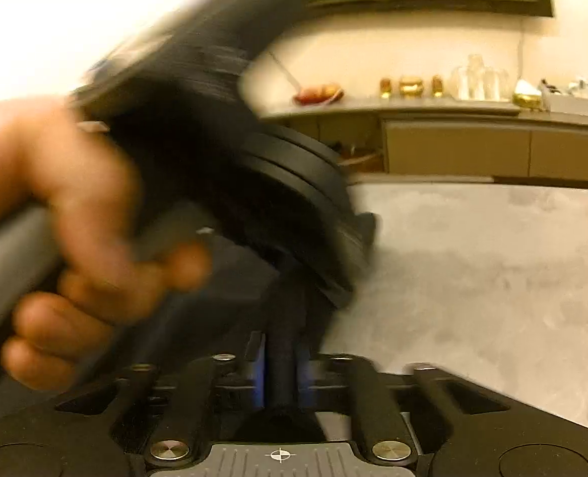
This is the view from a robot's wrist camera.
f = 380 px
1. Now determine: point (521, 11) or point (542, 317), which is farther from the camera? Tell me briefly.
I'd go with point (521, 11).
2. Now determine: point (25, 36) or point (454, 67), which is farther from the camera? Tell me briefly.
I'd go with point (25, 36).
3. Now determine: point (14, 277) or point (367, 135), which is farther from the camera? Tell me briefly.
I'd go with point (367, 135).
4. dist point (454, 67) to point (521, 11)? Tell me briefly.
Roughly 0.442 m.
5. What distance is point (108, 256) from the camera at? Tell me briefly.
The camera is 0.102 m from point (108, 256).
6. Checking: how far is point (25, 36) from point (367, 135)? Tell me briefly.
Around 2.386 m.
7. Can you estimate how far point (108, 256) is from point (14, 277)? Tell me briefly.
0.035 m
